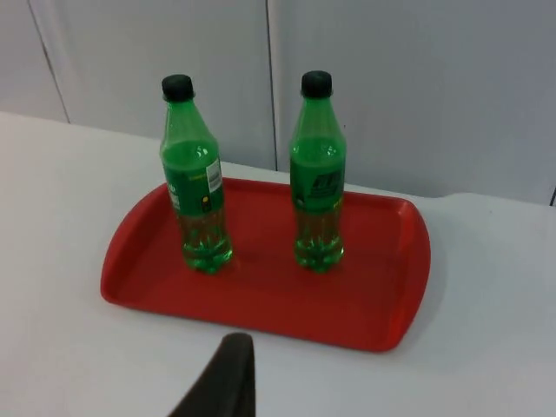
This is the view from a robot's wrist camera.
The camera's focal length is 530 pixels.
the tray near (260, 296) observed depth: 615 millimeters
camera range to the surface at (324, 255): 628 millimeters
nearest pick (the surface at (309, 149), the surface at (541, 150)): the surface at (309, 149)
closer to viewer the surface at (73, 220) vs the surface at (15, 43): the surface at (73, 220)
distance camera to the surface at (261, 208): 740 millimeters
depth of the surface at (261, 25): 703 millimeters
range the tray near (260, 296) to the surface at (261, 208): 165 millimeters
